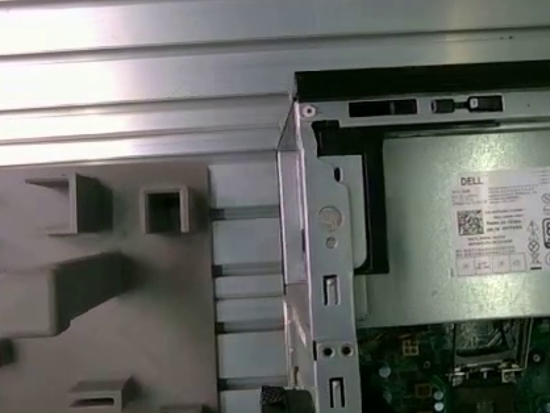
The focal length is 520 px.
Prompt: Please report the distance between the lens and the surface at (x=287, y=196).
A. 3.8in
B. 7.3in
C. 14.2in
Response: C.

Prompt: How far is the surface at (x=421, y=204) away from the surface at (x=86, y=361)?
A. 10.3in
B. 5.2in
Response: A.

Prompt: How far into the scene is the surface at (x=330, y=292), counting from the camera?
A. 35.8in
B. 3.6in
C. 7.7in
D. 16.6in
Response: C.

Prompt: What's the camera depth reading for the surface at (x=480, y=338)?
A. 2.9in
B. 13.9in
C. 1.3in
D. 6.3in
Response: B.

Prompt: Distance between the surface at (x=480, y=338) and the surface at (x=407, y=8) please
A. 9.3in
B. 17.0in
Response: A.

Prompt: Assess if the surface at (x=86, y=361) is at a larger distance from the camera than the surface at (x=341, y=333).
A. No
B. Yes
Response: B.

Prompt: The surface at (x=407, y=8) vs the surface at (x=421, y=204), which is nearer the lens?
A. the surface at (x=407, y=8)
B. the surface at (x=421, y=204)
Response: B.

